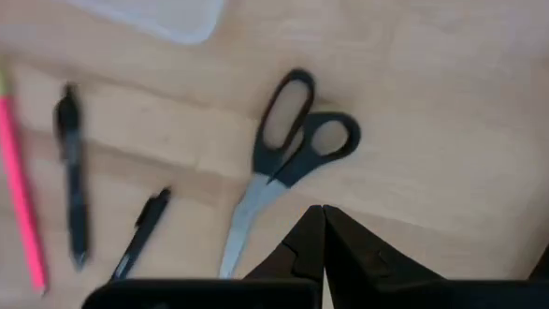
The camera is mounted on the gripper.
If the gripper must move toward the pink pen @ [1, 98], should it shift right or left in this view?
left
If you read the image row by row starting at the bottom edge, which of the pink pen @ [1, 98] or the scissors comes up first?
the scissors
If you cut out the scissors and the pink pen @ [1, 98] and pasted them in a row reversing their left-to-right order, which would be leftmost, the pink pen @ [1, 98] or the scissors?
the scissors
The dark pen @ [67, 111] should sit in the middle of the final image. Trimming is not allowed, only adding canvas: which side, left or right?
left
Is the strip of image to the left of the dark pen @ [67, 111] wider than the strip to its right?
no
